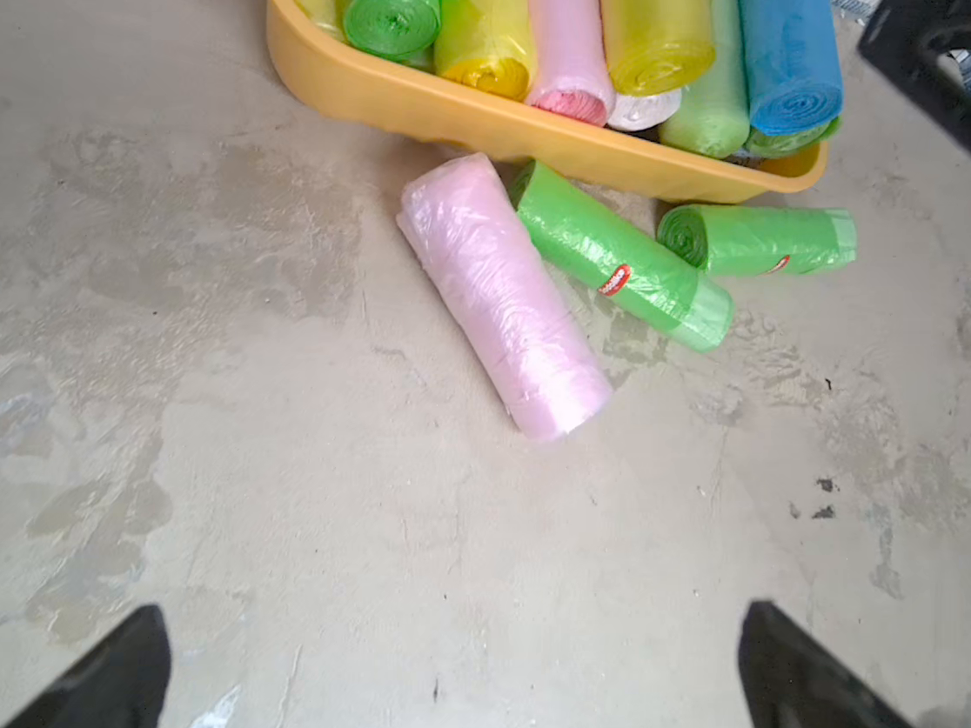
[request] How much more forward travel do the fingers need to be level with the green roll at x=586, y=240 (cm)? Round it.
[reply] 23 cm
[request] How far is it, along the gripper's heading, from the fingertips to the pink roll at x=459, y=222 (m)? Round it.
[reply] 0.20 m
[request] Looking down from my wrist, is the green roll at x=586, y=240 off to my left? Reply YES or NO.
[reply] NO
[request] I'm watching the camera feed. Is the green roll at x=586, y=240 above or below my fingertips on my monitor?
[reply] above
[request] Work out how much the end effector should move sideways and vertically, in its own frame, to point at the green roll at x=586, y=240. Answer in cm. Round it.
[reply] right by 7 cm and down by 3 cm
